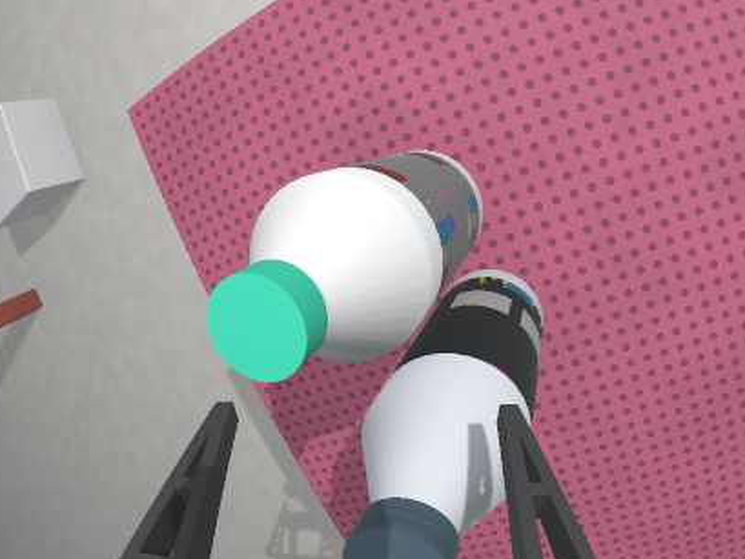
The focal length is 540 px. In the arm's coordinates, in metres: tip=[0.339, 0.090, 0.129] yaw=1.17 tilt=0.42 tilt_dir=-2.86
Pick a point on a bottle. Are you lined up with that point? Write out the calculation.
Bottle: at (443, 436)
Going straight down, the gripper lands at: (471, 254)
Gap right in the picture ~ 0.017 m, after correcting for the viewing angle (in raw pixels, the point is left of the landing spot)
Gap up in the picture ~ -0.017 m
Picture right, in the arm's axes = (cos(yaw), sin(yaw)) = (cos(1.17), sin(1.17)) = (0.390, 0.921)
Picture up, in the arm's axes = (-sin(yaw), cos(yaw)) = (-0.921, 0.390)
Move = gap right * picture right + gap up * picture up = 0.017 * (0.390, 0.921) + (-0.017) * (-0.921, 0.390) = (0.022, 0.009) m
Goal = tip + move = (0.339, 0.090) + (0.022, 0.009) = (0.361, 0.099) m
Distance to move = sqrt(0.022**2 + 0.009**2) = 0.024 m
Lined up (within 0.02 m)? 0.024 >= 0.02, so no
